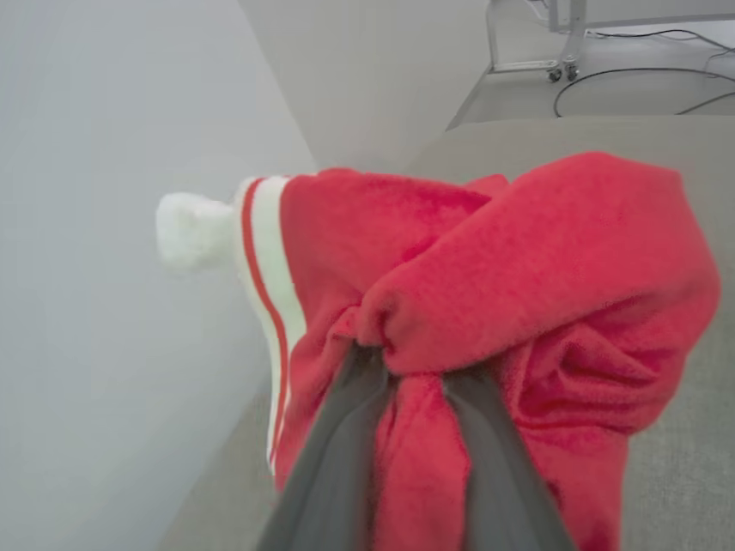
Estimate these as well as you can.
<question>Determine the distance from the surface at x=350, y=63 to the surface at x=689, y=150.</question>
<answer>approximately 38.5 cm</answer>
<question>Guess how far the surface at x=704, y=350 is from the lens.</question>
<answer>approximately 23.2 cm</answer>
<question>Determine whether the surface at x=350, y=63 is positioned at a distance of less than 30 cm from the camera.</question>
<answer>no</answer>
<question>Please tell me the depth of the surface at x=633, y=509 as seen from the camera.</question>
<answer>approximately 19.5 cm</answer>
<question>Which is nearer to the camera, would you say: the surface at x=660, y=451 or the surface at x=689, y=150?</question>
<answer>the surface at x=660, y=451</answer>
<question>Work out how far the surface at x=147, y=213 is from the camera's viewpoint.</question>
<answer>approximately 33.6 cm</answer>
